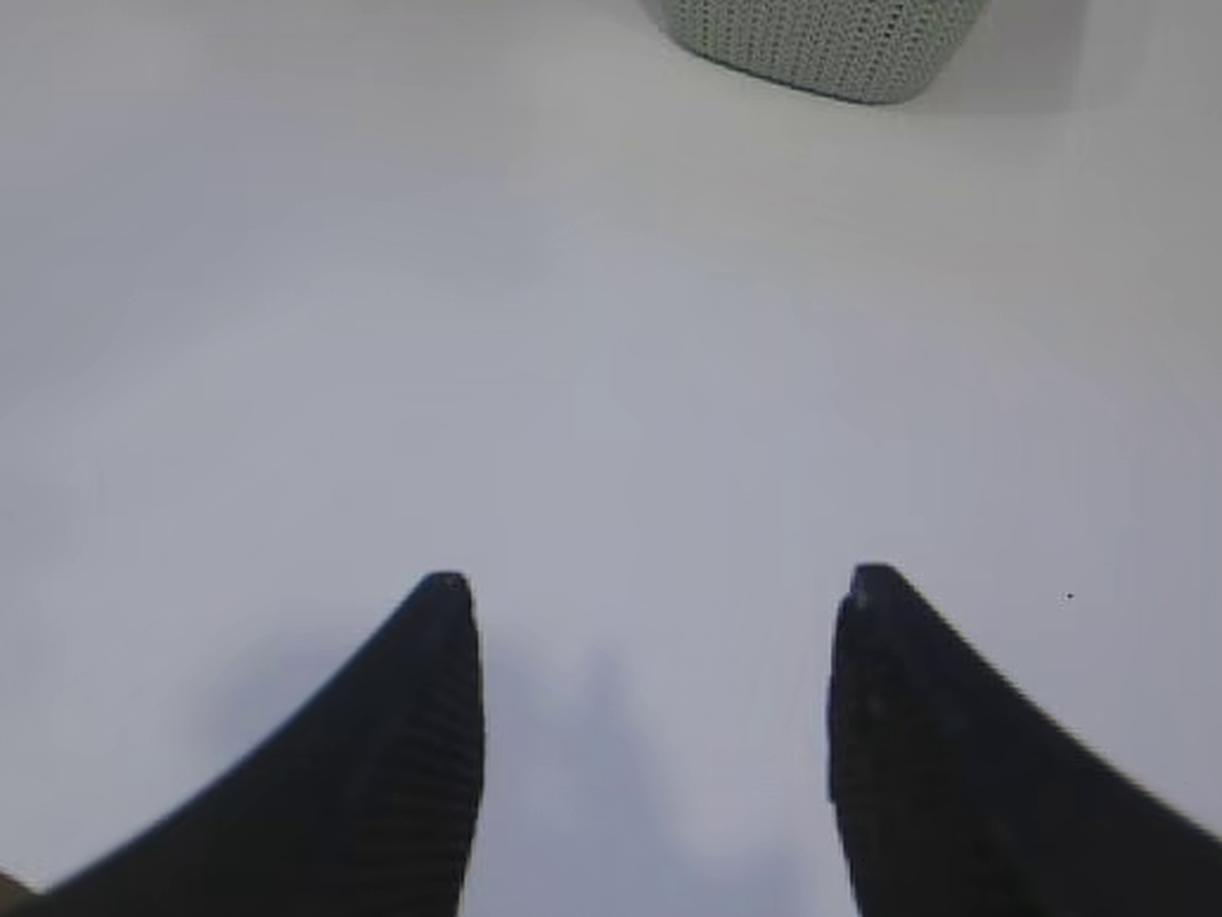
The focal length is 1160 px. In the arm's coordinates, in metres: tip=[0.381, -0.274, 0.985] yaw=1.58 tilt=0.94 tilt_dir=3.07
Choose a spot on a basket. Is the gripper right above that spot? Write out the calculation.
Basket: at (860, 22)
Spot straight below the gripper: (551, 856)
Gap right in the image ≈ 0.111 m
Gap up in the image ≈ 0.297 m
Image right, in the arm's axes = (cos(yaw), sin(yaw)) = (cos(1.58), sin(1.58)) = (-0.009, 1.000)
Image up, in the arm's axes = (-sin(yaw), cos(yaw)) = (-1.000, -0.009)
Move = gap right × image right + gap up × image up = 0.111 × (-0.009, 1.000) + 0.297 × (-1.000, -0.009) = (-0.298, 0.108) m
New position = tip + move = (0.381, -0.274) + (-0.298, 0.108) = (0.083, -0.166) m
Length of the move = √((-0.298)² + 0.108²) = 0.317 m
Lined up (within 0.02 m)? 0.317 ≥ 0.02, so no
